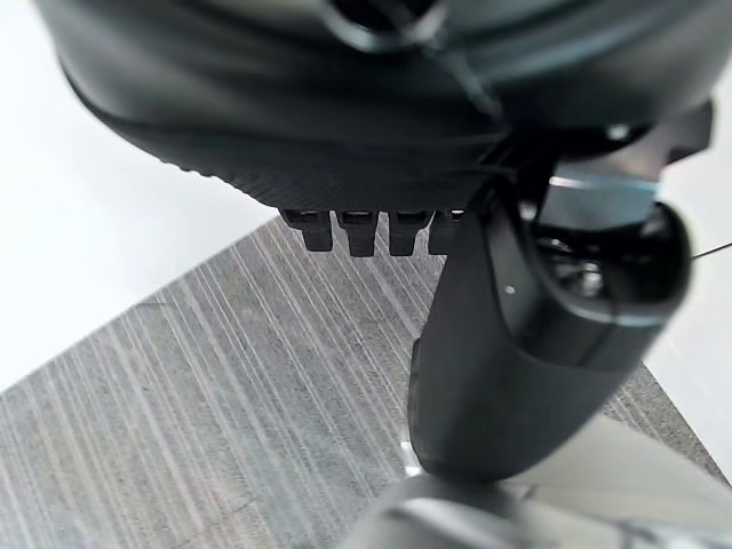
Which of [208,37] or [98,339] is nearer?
[208,37]

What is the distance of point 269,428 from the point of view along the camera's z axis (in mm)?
571

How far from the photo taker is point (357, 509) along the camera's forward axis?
53.9 centimetres

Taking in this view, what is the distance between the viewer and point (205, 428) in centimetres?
58.2

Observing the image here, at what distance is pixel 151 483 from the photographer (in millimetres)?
578

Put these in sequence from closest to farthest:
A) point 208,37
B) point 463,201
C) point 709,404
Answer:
point 208,37 → point 463,201 → point 709,404

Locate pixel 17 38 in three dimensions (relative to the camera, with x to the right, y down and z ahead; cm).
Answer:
(-25.5, -17.7, 22.5)

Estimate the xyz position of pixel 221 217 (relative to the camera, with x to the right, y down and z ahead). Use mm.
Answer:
(-254, -117, 536)

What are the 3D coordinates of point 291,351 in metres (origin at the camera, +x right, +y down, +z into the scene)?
(-0.158, 0.102, 0.587)

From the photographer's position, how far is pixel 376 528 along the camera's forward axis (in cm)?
8.7

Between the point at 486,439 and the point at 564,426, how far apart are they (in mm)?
16

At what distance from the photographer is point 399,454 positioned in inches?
21.43

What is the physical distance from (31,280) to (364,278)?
17.78 inches

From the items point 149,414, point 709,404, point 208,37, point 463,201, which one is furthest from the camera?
point 149,414

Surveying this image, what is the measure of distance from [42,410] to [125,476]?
0.211 meters

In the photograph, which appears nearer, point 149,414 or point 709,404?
point 709,404

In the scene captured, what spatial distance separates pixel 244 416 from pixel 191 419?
9.4 cm

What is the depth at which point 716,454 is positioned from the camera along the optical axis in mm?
473

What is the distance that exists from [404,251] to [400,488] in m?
0.079

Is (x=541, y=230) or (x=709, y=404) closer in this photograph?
(x=541, y=230)

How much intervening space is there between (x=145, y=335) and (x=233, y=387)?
0.639 feet

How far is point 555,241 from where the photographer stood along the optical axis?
52 mm

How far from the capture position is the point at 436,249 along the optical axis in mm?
125
